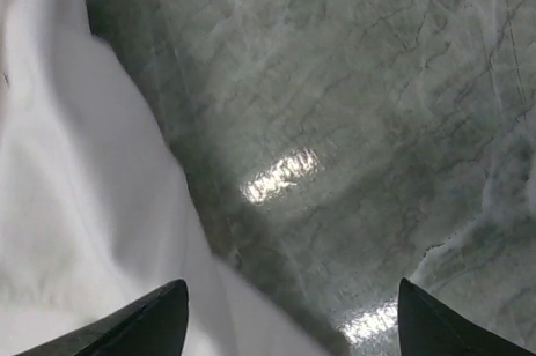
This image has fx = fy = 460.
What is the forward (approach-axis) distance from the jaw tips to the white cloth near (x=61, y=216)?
Looks like 50 millimeters.
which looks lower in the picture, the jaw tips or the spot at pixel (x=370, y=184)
The jaw tips are lower in the picture.
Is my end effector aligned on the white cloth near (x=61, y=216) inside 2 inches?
Nope
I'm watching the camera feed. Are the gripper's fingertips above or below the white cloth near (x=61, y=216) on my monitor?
In the 2D image, the gripper's fingertips are below the white cloth near (x=61, y=216).
